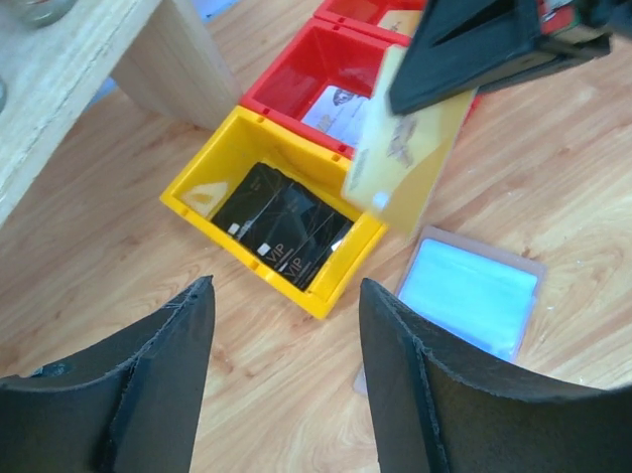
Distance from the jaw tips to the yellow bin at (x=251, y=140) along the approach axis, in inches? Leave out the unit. 10.9
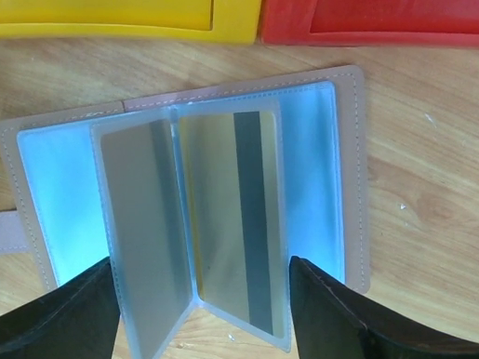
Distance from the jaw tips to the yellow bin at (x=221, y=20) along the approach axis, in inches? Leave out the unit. 2.0
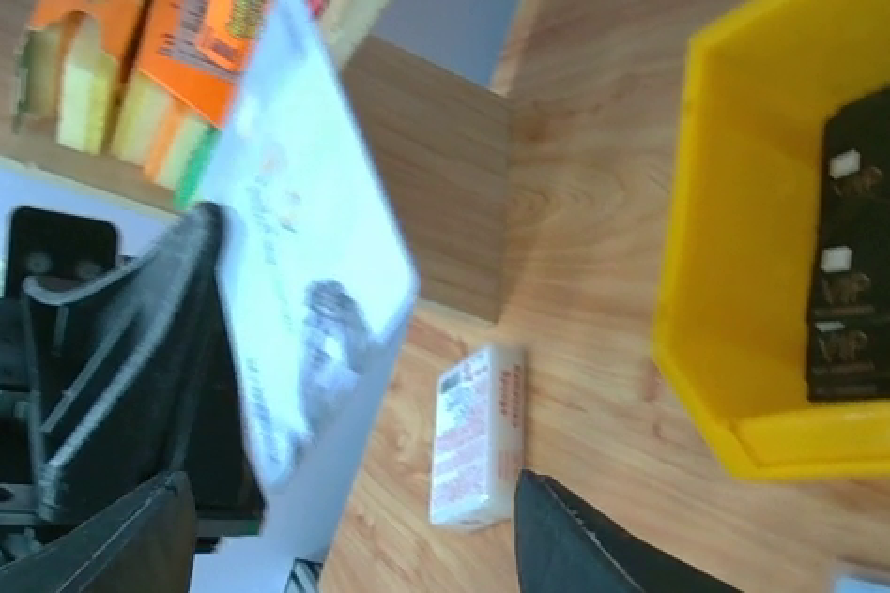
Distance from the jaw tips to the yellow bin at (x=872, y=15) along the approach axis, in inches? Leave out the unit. 8.3
